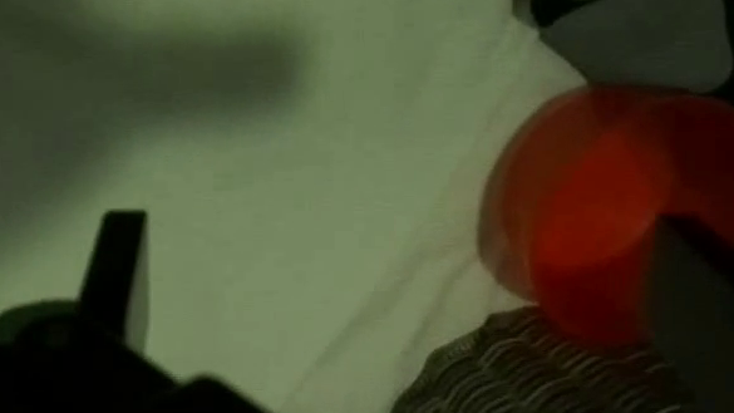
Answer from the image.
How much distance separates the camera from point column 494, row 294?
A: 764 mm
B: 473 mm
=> B
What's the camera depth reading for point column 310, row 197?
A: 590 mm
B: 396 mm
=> B
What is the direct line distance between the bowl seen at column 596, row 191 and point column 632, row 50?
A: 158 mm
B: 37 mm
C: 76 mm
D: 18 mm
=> C
